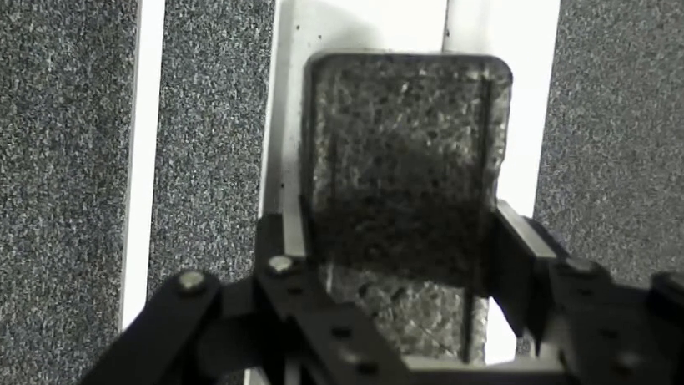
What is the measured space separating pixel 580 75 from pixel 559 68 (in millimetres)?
69

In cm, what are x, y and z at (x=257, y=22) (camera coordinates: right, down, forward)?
(-14.6, -29.3, 96.2)

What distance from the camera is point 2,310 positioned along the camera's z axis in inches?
32.78

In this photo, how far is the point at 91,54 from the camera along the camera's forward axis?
83.5cm

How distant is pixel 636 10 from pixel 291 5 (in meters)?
1.49

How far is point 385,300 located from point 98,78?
815 mm

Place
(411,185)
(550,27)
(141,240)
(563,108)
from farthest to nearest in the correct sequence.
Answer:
(563,108) > (141,240) > (550,27) > (411,185)

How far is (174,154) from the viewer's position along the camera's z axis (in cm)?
92.5

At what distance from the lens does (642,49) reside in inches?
57.55

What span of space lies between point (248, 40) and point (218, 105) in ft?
0.41

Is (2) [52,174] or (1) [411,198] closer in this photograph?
(1) [411,198]

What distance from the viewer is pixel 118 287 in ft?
3.00

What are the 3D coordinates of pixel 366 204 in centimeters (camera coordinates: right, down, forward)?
(0.6, 0.3, 15.6)

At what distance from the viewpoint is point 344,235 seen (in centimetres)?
15.7

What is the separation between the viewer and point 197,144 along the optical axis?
94.3 centimetres

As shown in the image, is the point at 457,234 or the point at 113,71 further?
the point at 113,71

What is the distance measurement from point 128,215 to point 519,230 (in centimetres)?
70.9

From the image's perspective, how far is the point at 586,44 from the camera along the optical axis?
136.6 centimetres

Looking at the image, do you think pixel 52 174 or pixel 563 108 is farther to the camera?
pixel 563 108

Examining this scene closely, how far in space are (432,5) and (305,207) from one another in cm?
9.1

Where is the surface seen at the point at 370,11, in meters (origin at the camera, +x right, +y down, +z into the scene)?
(0.009, -0.060, 0.187)

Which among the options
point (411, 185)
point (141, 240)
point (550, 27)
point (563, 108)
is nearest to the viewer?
point (411, 185)

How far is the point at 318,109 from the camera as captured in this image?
151 millimetres
